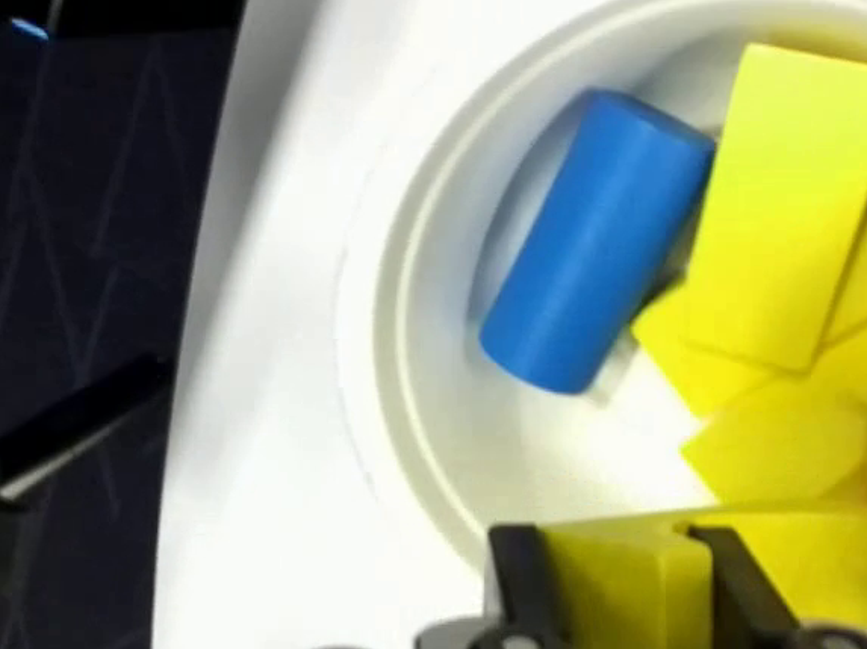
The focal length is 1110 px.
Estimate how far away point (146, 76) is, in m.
1.03
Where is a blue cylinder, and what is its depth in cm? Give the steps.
Location: (624, 194)
Edges: (532, 385), (660, 112)
Size in pixels = sqrt((660 - 532)**2 + (385 - 112)**2) = 302 px
True size ~ 6.4 cm
Depth = focal length * true size / size in pixels = 1110 * 6.4 / 302 = 23.5 cm
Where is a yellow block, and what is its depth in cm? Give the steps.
Location: (813, 103)
Edges: (731, 354), (830, 58)
Size in pixels = sqrt((830 - 731)**2 + (354 - 58)**2) = 312 px
True size ~ 6.0 cm
Depth = focal length * true size / size in pixels = 1110 * 6.0 / 312 = 21.3 cm
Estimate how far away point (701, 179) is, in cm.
22.6
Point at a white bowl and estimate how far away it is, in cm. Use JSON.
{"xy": [490, 451], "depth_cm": 27.4}
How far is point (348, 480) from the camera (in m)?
0.31
